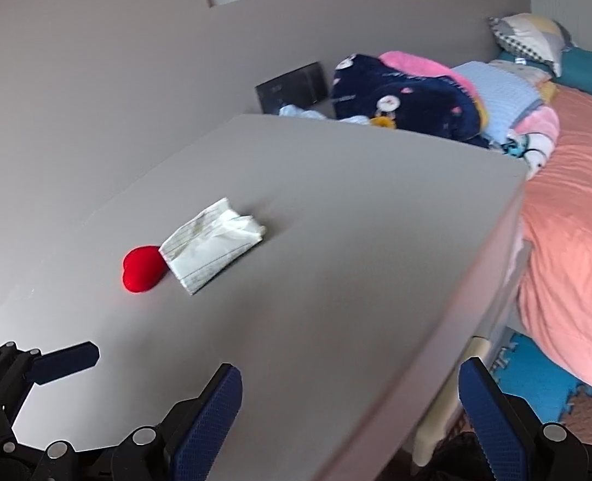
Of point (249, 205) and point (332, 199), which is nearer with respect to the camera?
point (332, 199)

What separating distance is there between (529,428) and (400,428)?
194 mm

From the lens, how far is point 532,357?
0.769m

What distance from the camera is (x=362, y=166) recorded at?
1.075 feet

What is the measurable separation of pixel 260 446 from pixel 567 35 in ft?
7.243

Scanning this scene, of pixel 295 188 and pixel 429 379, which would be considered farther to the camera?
pixel 295 188

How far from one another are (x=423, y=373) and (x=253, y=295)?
13.0 centimetres

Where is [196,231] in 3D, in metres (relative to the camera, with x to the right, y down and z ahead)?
(-0.083, -0.009, 0.273)

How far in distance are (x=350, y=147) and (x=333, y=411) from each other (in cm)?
29.0

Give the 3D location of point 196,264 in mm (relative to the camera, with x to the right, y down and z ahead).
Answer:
(-78, 17, 255)

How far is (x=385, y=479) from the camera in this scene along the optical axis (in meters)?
0.661

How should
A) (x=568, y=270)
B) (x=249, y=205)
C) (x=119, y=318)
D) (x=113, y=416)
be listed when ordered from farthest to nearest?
1. (x=568, y=270)
2. (x=249, y=205)
3. (x=119, y=318)
4. (x=113, y=416)

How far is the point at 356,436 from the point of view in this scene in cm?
15.1

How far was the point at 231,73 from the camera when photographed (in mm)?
550

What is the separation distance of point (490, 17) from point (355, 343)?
1.761 metres

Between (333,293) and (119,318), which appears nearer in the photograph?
(333,293)

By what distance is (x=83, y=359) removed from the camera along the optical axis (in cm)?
18.7

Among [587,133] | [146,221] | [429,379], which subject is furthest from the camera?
[587,133]

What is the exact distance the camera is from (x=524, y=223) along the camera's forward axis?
1.949 feet

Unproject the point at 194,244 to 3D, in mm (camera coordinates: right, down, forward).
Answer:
(-81, 2, 260)

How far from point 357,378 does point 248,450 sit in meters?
0.072

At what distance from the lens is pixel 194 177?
0.427 m

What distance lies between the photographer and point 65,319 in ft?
0.940
